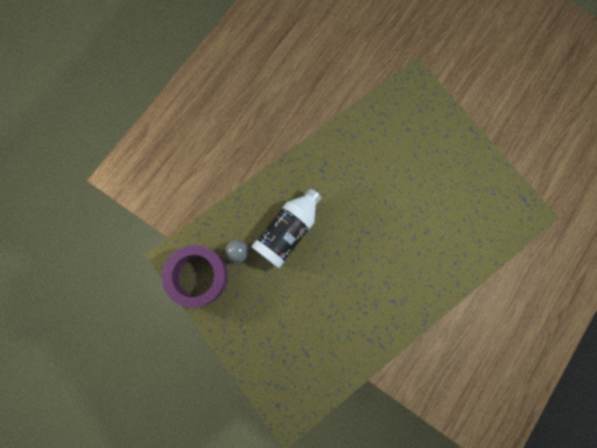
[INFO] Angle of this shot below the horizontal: 80°
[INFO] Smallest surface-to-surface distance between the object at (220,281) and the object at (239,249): 1.0 cm
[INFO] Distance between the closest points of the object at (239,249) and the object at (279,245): 0.9 cm
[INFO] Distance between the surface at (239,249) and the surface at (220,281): 6.7 cm
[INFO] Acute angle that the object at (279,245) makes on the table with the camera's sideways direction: 53°
